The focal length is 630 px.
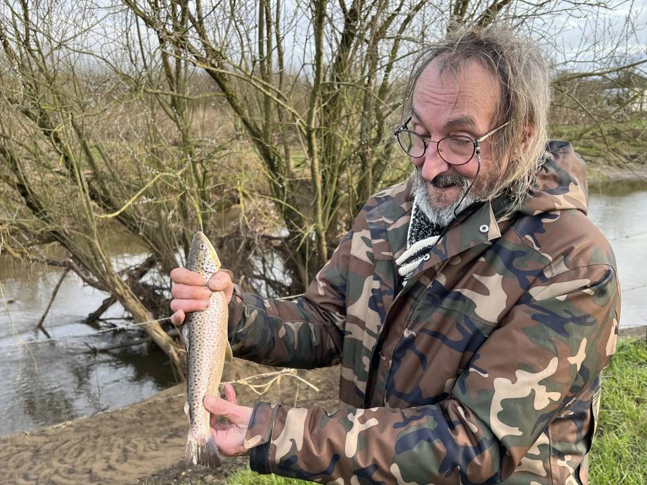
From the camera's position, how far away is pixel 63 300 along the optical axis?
11482 mm

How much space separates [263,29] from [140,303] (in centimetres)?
413

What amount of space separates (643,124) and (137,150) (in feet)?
22.0

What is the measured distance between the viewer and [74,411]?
8.23 m

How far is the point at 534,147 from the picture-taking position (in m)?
1.98

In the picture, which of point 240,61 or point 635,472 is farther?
point 240,61

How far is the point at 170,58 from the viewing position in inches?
304

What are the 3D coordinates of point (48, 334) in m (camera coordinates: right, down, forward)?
(-4.55, 1.52, 10.26)

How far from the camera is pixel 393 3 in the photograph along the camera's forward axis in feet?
25.6

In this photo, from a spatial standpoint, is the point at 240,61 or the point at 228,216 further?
the point at 228,216

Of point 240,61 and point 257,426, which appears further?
point 240,61

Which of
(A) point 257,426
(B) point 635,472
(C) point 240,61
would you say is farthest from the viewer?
(C) point 240,61

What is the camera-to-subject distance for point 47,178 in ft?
24.7

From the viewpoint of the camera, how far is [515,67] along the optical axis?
190 cm

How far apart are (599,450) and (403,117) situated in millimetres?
3234

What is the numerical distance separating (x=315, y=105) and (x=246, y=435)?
6.30 meters

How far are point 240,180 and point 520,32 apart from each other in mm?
6473

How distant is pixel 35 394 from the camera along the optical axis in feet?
28.2

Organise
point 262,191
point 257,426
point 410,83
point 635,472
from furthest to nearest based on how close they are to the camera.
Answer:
point 262,191, point 635,472, point 410,83, point 257,426

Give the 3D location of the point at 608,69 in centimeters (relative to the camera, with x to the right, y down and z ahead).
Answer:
(350, -213, 792)

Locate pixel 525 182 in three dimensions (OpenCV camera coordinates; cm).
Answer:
(61, -18, 195)

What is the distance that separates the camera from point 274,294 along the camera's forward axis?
32.6 ft

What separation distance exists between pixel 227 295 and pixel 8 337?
906 centimetres
